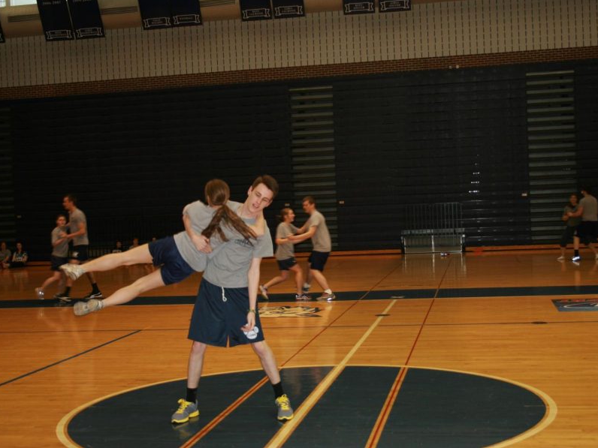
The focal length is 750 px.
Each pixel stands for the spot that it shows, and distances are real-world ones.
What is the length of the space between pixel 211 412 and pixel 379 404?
3.99 feet

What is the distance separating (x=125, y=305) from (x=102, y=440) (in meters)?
8.18

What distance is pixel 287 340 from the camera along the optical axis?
28.1 feet

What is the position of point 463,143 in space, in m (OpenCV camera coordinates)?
(4.94, -2.42, 22.66)

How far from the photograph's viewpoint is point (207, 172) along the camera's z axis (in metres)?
23.9

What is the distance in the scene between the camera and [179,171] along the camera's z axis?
24.0 m

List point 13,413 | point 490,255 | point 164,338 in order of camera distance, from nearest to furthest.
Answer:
point 13,413
point 164,338
point 490,255

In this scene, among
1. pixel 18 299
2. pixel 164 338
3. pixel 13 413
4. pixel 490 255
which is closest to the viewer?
pixel 13 413

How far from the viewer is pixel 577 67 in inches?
863

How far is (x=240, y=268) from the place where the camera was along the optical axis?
5.23m

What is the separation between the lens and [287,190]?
77.2 feet

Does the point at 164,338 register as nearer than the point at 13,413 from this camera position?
No

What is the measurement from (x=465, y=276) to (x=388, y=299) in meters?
3.72

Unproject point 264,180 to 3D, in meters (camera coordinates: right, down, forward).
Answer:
(-0.23, -0.29, 5.09)

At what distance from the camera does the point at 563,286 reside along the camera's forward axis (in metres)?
12.6

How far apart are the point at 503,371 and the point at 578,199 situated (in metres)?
16.3

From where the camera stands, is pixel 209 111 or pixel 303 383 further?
pixel 209 111

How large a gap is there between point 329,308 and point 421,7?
1384 cm

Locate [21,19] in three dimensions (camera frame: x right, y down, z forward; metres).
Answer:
(-8.34, -6.16, 22.61)

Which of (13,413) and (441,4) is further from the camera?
(441,4)

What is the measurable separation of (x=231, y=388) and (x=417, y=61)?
18.2 metres

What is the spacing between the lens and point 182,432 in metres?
4.95

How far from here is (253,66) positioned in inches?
927
